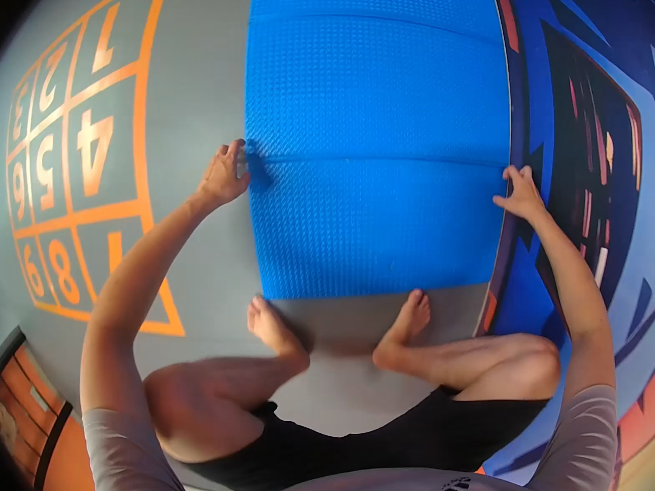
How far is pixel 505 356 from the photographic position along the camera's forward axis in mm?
290

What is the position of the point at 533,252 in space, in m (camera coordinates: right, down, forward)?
(0.467, 0.013, 0.446)

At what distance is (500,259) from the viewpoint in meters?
0.578

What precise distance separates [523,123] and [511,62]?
0.571 ft

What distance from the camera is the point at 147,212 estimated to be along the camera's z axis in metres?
0.516

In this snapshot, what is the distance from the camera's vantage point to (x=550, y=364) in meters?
0.226

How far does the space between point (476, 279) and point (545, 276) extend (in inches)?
9.13

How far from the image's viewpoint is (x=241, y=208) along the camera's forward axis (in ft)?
1.741

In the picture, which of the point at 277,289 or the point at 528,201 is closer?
the point at 528,201

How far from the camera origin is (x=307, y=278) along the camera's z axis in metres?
0.589

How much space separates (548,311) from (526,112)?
0.456 meters

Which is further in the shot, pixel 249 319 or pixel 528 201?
pixel 249 319

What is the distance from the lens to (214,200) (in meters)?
0.363

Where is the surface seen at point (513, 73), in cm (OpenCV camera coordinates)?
(44.5, -43.5, 39.6)

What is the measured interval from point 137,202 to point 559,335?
0.986 meters

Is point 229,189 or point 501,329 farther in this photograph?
point 501,329

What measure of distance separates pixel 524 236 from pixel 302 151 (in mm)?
540

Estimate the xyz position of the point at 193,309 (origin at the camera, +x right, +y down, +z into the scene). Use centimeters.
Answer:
(-35.1, 16.2, 59.0)

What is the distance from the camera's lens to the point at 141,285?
242mm

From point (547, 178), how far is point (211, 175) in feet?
2.134

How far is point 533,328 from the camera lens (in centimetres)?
41.7
